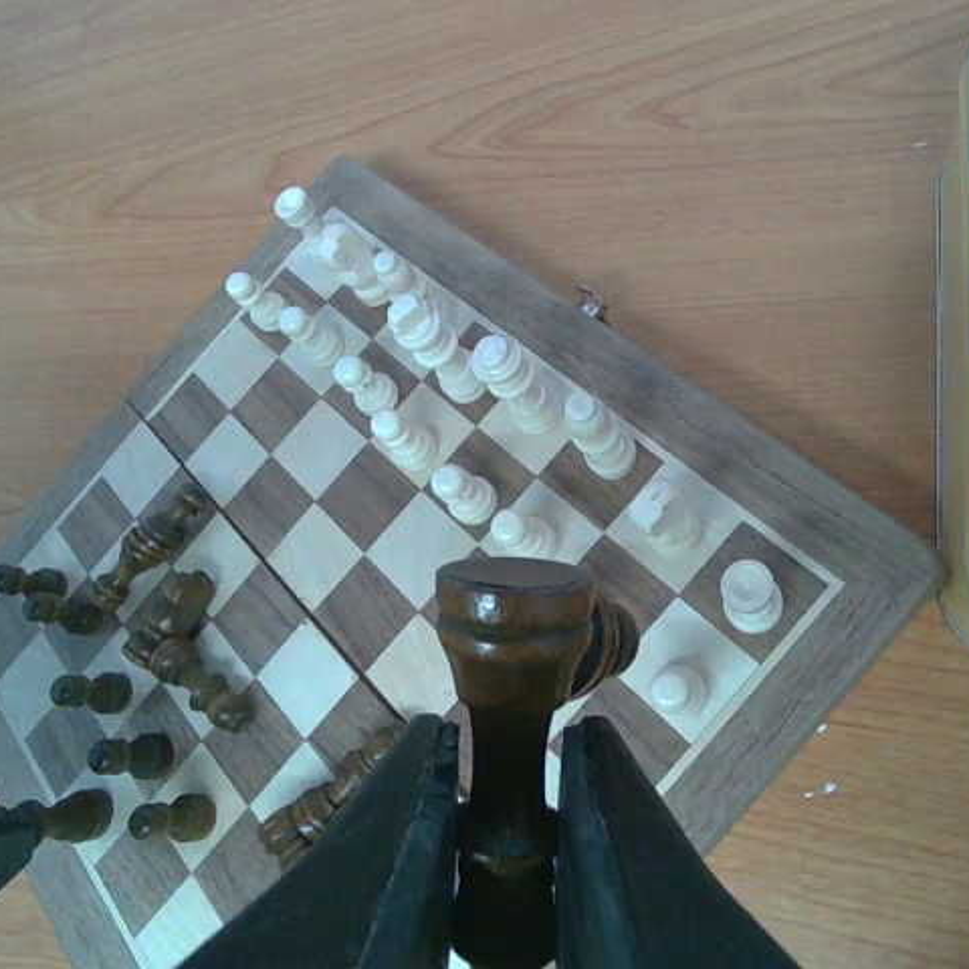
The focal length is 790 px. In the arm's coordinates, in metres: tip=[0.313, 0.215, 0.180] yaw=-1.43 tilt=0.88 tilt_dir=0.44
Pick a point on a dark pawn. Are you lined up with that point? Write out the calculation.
Dark pawn: pixel (146, 756)
Going straight down, the gripper lands at: (518, 749)
Gap right in the image ≈ -0.183 m
Gap up in the image ≈ 0.001 m
Image right, in the arm's axes = (cos(yaw), sin(yaw)) = (cos(-1.43), sin(-1.43)) = (0.140, -0.990)
Image up, in the arm's axes = (-sin(yaw), cos(yaw)) = (0.990, 0.140)
Move = gap right × image right + gap up × image up = -0.183 × (0.140, -0.990) + 0.001 × (0.990, 0.140) = (-0.025, 0.181) m
New position = tip + move = (0.313, 0.215) + (-0.025, 0.181) = (0.288, 0.396) m
Distance to move = √((-0.025)² + 0.181²) = 0.183 m
Lined up (within 0.02 m)? 0.183 ≥ 0.02, so no
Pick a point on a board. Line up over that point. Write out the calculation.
Board: pixel (319, 544)
Going straight down, the gripper lands at: (518, 749)
Gap right in the image ≈ -0.126 m
Gap up in the image ≈ 0.073 m
Image right, in the arm's axes = (cos(yaw), sin(yaw)) = (cos(-1.43), sin(-1.43)) = (0.140, -0.990)
Image up, in the arm's axes = (-sin(yaw), cos(yaw)) = (0.990, 0.140)
Move = gap right × image right + gap up × image up = -0.126 × (0.140, -0.990) + 0.073 × (0.990, 0.140) = (0.055, 0.135) m
New position = tip + move = (0.313, 0.215) + (0.055, 0.135) = (0.368, 0.350) m
Distance to move = √(0.055² + 0.135²) = 0.146 m
Lined up to begin with (within 0.02 m)? 0.146 ≥ 0.02, so no
